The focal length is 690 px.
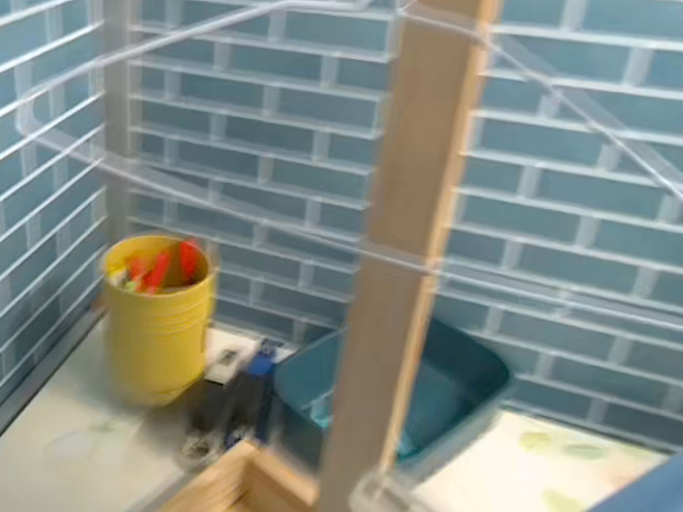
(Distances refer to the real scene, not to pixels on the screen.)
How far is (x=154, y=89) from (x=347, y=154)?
0.247 meters

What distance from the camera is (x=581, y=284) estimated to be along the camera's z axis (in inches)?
33.02

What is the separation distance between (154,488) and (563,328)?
0.479 meters

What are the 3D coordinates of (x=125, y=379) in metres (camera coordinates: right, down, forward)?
(-0.224, 0.119, 0.695)

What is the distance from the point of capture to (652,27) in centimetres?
71.3

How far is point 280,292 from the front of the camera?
3.021 feet

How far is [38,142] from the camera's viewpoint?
2.231 feet

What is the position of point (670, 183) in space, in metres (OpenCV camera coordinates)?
(0.301, -0.071, 0.771)

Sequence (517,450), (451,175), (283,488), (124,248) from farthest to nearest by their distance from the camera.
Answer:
1. (517,450)
2. (124,248)
3. (283,488)
4. (451,175)

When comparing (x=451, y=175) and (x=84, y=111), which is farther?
(x=84, y=111)

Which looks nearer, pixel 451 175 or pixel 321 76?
pixel 451 175

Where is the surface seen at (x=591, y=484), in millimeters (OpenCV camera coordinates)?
(227, 204, 789)

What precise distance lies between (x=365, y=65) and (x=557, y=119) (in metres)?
0.194

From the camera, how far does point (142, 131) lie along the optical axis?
0.853m

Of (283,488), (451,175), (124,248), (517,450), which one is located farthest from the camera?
(517,450)

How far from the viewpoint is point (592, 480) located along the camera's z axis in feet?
2.601

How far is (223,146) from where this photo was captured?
84.3 centimetres

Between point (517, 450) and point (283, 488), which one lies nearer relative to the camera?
point (283, 488)

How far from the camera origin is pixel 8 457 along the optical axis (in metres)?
0.644

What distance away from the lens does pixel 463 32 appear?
397 mm

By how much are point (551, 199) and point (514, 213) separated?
0.124 ft

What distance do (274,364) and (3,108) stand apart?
38.1cm

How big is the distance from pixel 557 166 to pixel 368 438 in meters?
0.384
